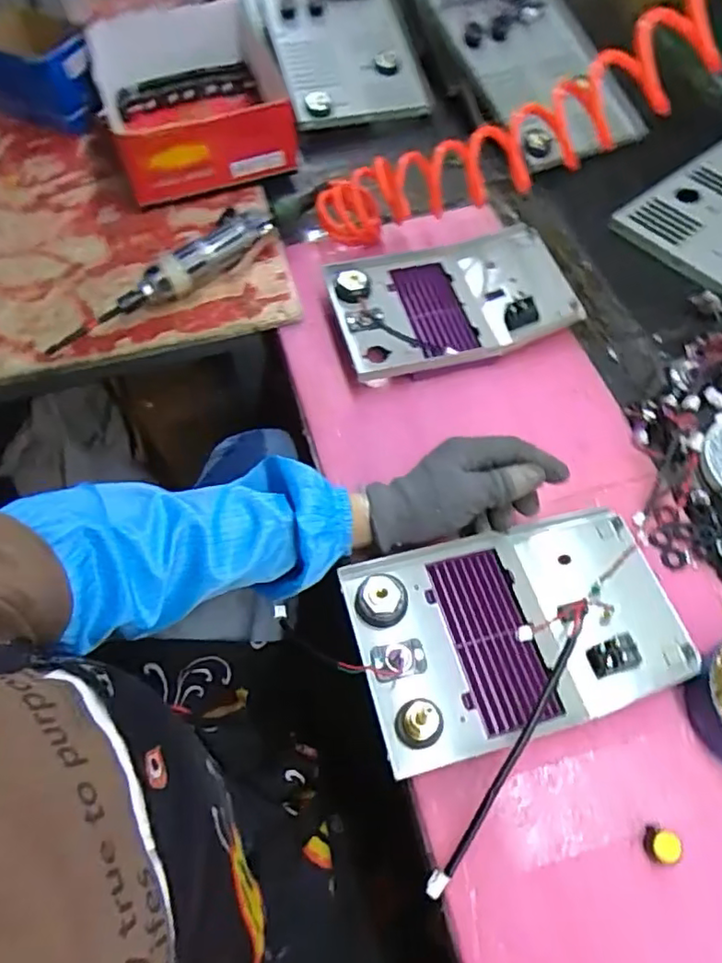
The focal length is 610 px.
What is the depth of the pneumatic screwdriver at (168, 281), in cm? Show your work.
Edge pixels: (53, 355), (293, 194)
True span across the view ~ 30.9 cm
Apparent span = sqrt((293 - 53)**2 + (355 - 194)**2) = 289 px
Distance = focal length * true span / apparent span = 610 * 30.9 / 289 = 65.2 cm
